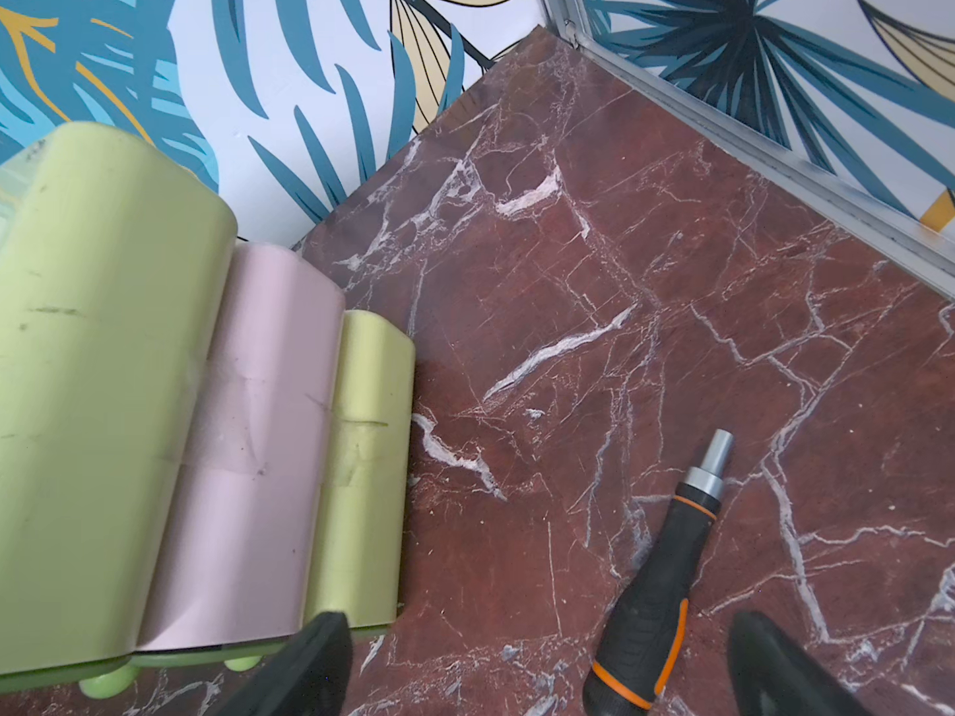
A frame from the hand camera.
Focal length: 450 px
Operator: from the fingertips, is the black screwdriver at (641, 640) under 0.06 metres away
Answer in JSON.
Robot: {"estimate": false}
